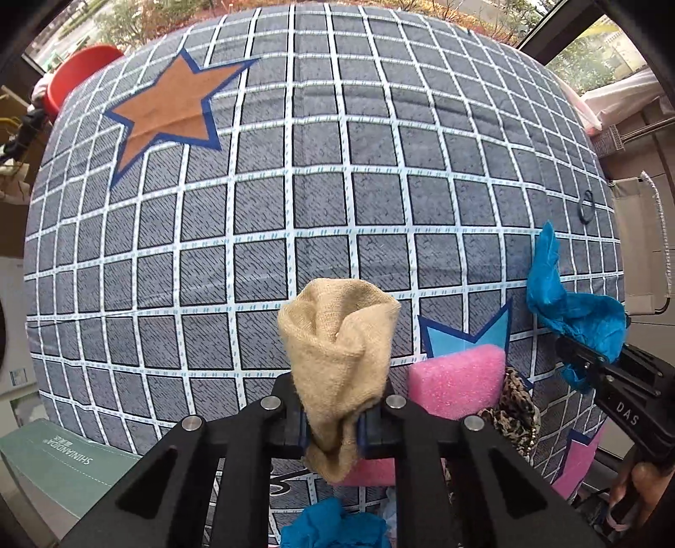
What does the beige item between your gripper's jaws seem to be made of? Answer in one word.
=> Fabric
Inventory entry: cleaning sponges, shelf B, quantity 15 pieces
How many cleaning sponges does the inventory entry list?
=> 15 pieces
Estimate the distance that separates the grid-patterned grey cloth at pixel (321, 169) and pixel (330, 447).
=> Approximately 17.1 cm.
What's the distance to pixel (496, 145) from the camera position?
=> Close to 19.7 cm.
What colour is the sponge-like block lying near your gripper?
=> The sponge-like block is pink.
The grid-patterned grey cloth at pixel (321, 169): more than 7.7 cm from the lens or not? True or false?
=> true
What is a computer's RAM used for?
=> RAM temporarily holds the data and programs that a computer is currently using.
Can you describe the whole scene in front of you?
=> You are looking down at a surface covered with a grid-patterned cloth decorated with stars. Your black gripper is at a beige piece of fabric, with a pink block and some bright blue crumpled items nearby. Another black gripper is at the right, and windows show the outdoors at the top.
